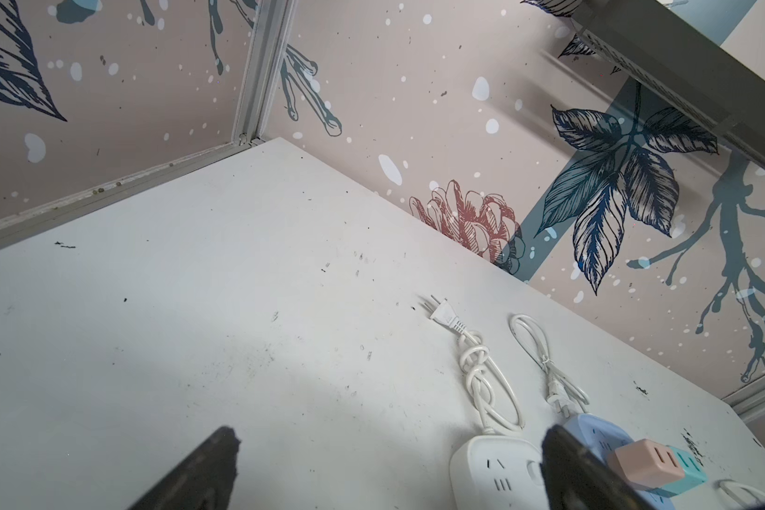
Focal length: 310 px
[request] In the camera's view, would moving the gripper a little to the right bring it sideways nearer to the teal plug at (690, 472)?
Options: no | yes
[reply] yes
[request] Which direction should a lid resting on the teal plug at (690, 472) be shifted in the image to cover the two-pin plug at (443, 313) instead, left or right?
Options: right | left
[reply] left
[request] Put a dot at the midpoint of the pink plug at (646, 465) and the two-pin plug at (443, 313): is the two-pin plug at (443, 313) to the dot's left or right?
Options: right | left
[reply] left
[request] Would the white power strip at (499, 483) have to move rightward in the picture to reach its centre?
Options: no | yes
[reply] no
